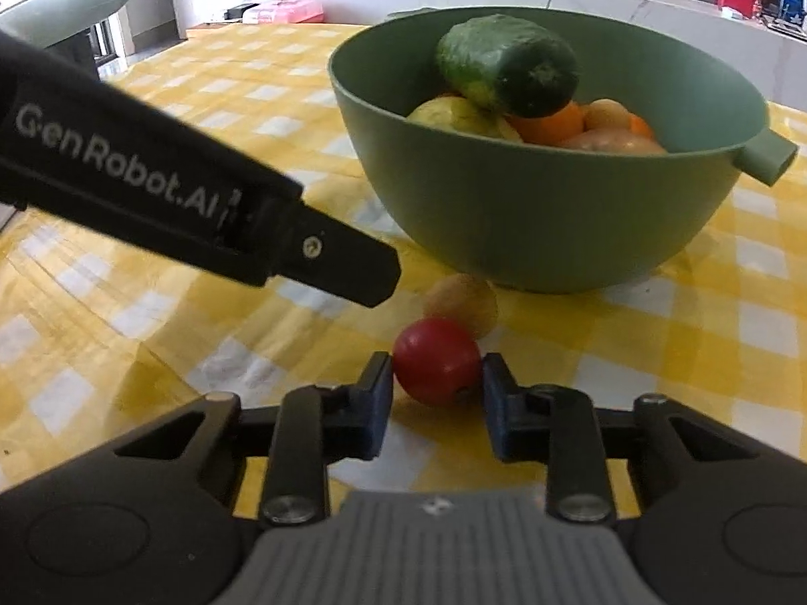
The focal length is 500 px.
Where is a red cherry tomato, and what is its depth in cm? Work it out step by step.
Pixel: (436, 357)
Edge pixels: (436, 317), (436, 406)
Apparent span = 406 − 317 = 89 px
Actual span ≈ 2.7 cm
Distance = focal length × actual span / apparent span = 500 × 2.7 / 89 = 15.2 cm
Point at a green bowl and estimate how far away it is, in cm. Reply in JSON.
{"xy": [544, 219], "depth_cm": 15.2}
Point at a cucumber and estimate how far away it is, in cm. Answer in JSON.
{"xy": [511, 65], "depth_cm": 13.8}
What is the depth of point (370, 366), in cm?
13.1
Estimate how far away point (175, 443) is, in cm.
7.3
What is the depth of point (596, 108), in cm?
22.4
